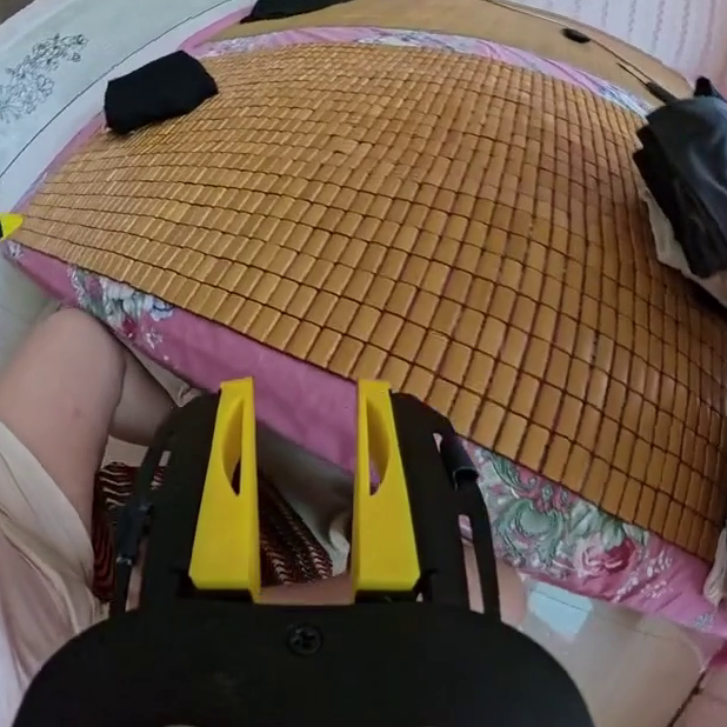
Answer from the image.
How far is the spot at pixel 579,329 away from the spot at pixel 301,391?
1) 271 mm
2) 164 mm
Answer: 1
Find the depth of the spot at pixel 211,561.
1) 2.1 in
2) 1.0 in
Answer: 1
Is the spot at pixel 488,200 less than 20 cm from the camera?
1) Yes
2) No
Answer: 2
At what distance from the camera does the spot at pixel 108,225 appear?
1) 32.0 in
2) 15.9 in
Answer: 2
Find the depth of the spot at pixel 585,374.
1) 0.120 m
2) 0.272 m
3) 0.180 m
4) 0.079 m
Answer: 2
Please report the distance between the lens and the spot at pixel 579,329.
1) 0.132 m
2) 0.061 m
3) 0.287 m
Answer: 3
